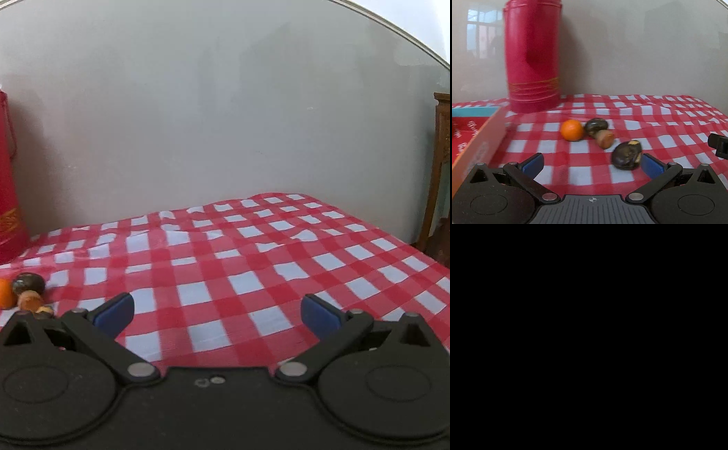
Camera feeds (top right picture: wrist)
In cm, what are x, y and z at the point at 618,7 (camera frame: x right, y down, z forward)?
(9.1, -35.0, 39.0)

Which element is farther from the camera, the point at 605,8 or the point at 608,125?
the point at 605,8

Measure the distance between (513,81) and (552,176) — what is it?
0.823 ft

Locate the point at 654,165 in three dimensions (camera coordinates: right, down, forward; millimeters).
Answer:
(52, 43, 104)

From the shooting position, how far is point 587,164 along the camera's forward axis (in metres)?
0.208

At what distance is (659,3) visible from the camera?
1.256 feet

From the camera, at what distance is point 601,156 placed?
0.735 ft

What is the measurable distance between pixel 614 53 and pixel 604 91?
13.8 centimetres

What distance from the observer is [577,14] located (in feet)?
1.294

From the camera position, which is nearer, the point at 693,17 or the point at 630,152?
the point at 630,152

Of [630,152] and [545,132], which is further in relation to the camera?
[545,132]

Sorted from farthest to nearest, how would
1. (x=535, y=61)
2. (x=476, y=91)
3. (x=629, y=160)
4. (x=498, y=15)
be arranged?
(x=476, y=91)
(x=498, y=15)
(x=535, y=61)
(x=629, y=160)

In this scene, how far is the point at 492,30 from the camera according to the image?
1.223ft

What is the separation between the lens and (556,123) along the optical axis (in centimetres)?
30.9

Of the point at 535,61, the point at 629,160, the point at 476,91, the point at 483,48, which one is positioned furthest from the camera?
the point at 476,91

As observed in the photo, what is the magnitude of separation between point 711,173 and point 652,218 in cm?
5.8

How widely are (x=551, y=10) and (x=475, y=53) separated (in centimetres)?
36.2

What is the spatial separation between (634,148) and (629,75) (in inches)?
13.90

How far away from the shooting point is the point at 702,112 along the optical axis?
39.5 centimetres

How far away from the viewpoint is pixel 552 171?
19.2cm

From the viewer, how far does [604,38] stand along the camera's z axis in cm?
43.5

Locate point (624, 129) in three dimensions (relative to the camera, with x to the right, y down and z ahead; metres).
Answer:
(0.072, 0.036, 0.296)

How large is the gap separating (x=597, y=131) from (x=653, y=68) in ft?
1.235
